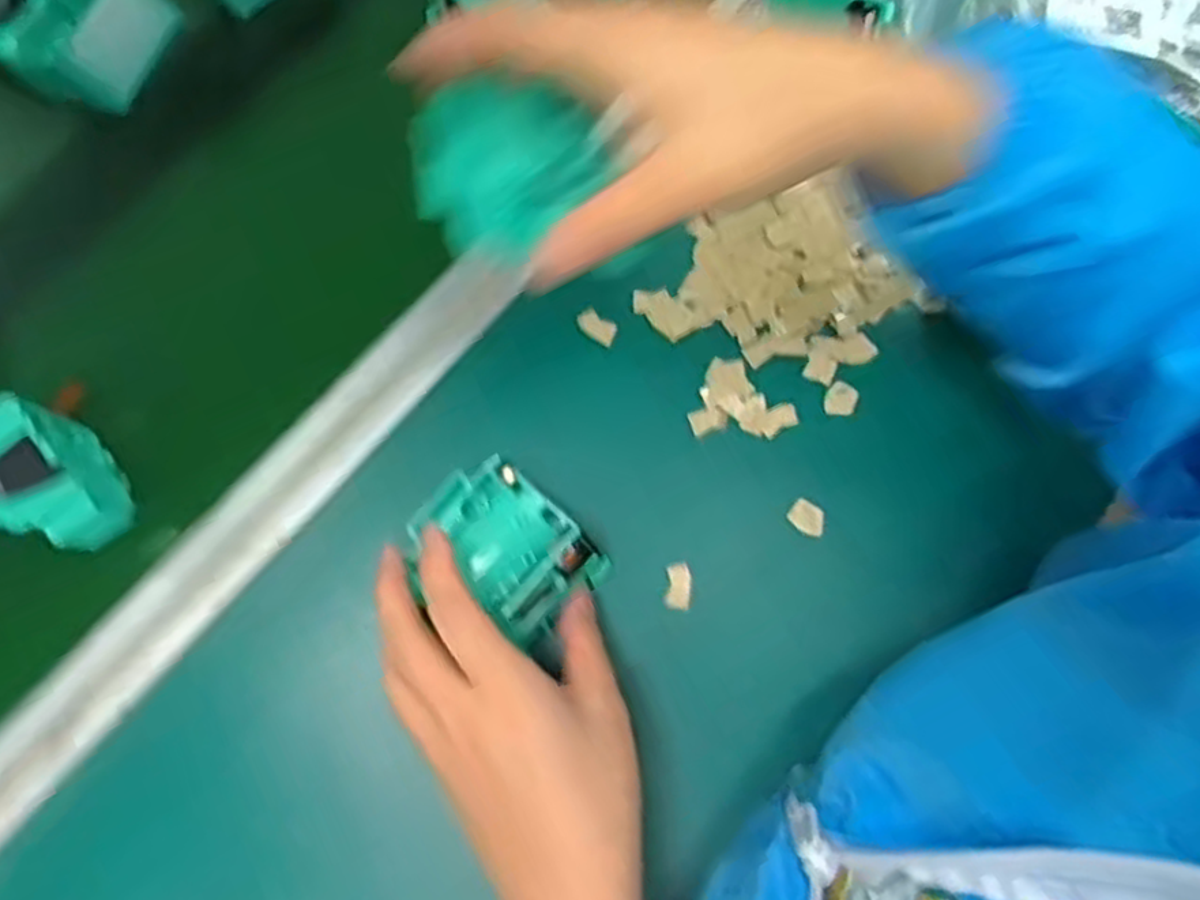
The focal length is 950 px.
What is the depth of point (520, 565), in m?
0.434
